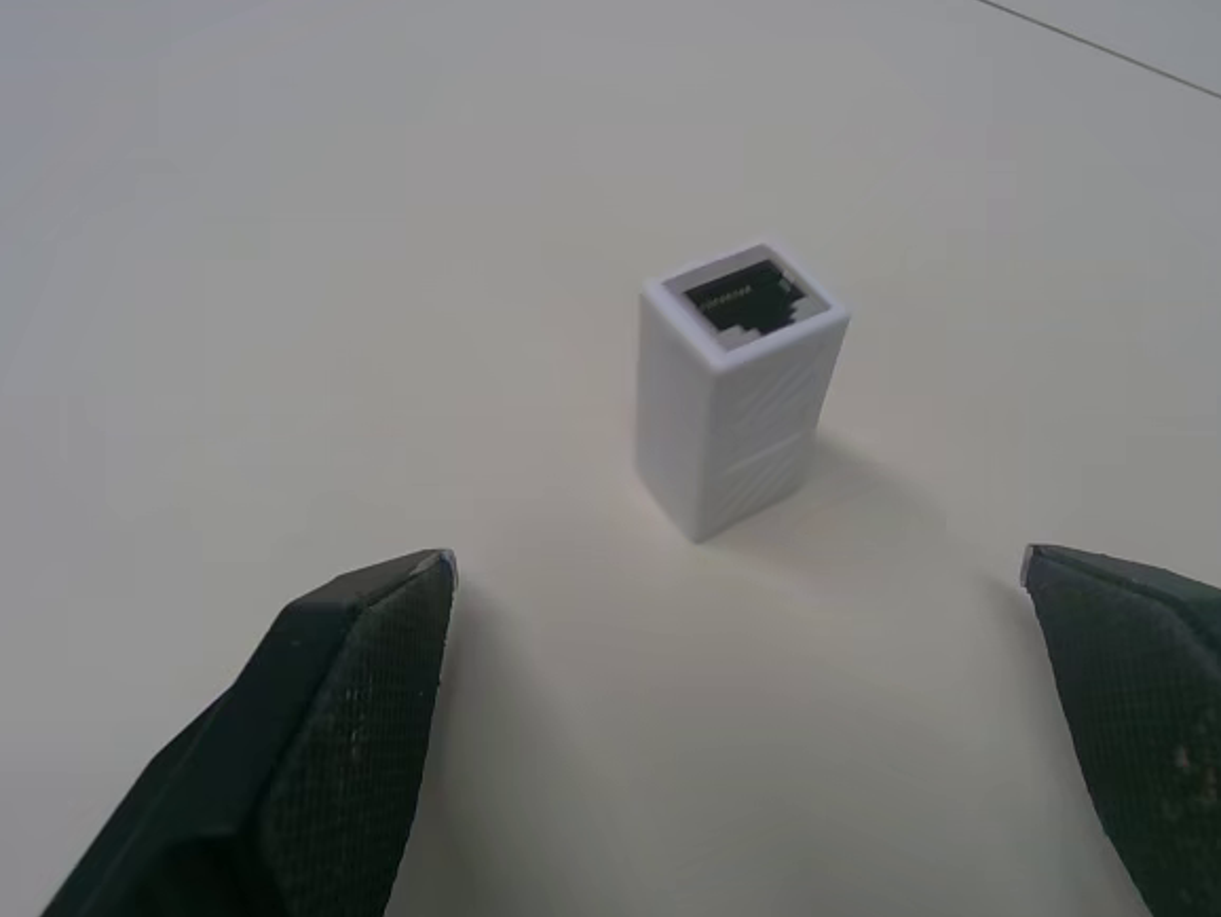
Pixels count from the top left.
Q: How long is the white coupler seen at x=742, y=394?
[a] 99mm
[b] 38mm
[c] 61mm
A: [b]
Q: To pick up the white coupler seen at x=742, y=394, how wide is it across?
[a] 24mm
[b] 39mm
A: [a]
